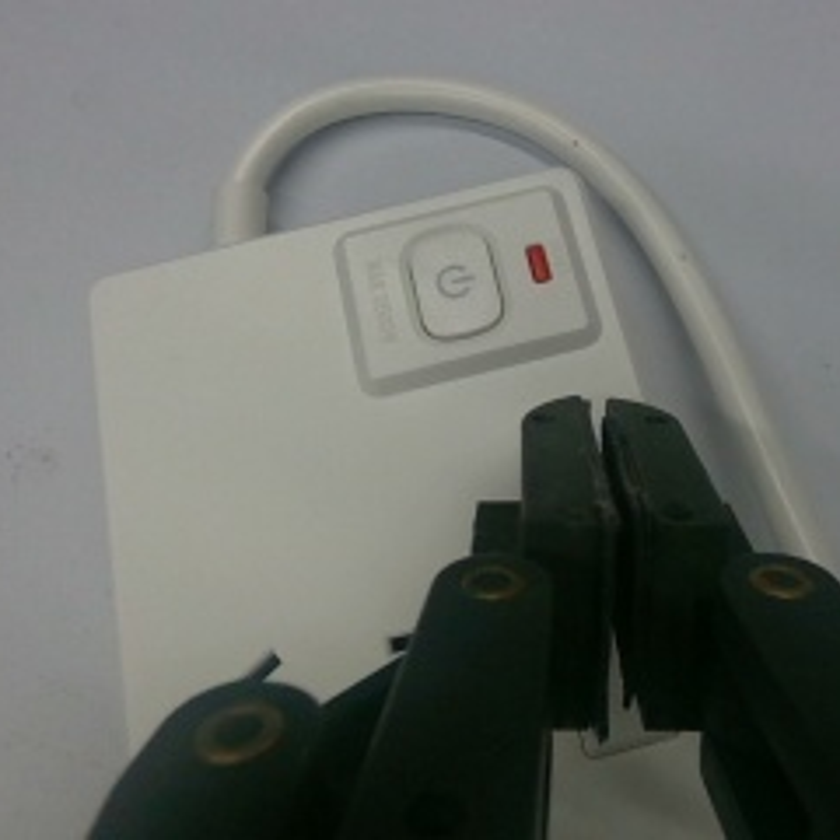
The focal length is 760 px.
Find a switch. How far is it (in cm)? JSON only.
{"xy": [449, 257], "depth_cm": 12.1}
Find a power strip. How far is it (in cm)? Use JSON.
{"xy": [330, 358], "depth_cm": 12.0}
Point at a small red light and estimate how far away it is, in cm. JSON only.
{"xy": [540, 271], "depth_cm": 12.0}
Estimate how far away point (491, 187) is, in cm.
12.6
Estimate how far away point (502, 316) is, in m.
0.118
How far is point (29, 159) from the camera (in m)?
0.162
